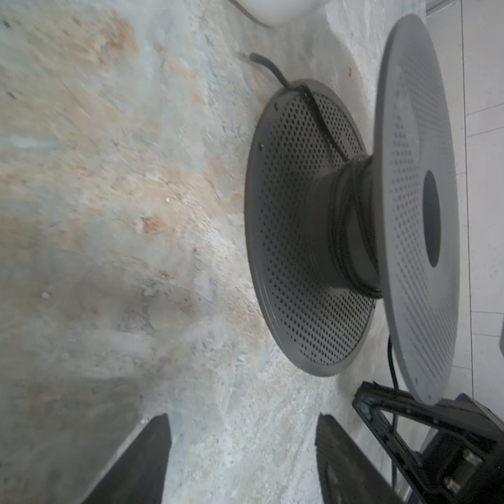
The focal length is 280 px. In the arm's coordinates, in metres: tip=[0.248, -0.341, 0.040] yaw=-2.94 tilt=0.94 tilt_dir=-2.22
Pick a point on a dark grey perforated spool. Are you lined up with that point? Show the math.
Dark grey perforated spool: at (317, 317)
Spot straight below the gripper: (185, 406)
Error right in the picture: about 0.101 m
Error up in the picture: about 0.028 m
Picture right, in the arm's axes = (cos(yaw), sin(yaw)) = (cos(-2.94), sin(-2.94)) = (-0.980, -0.200)
Picture up, in the arm's axes = (-sin(yaw), cos(yaw)) = (0.200, -0.980)
Move = error right * picture right + error up * picture up = 0.101 * (-0.980, -0.200) + 0.028 * (0.200, -0.980) = (-0.093, -0.048) m
Goal = tip + move = (0.248, -0.341) + (-0.093, -0.048) = (0.155, -0.389) m
Distance to move = sqrt((-0.093)^2 + (-0.048)^2) = 0.105 m
Lined up (within 0.02 m)? 0.105 >= 0.02, so no
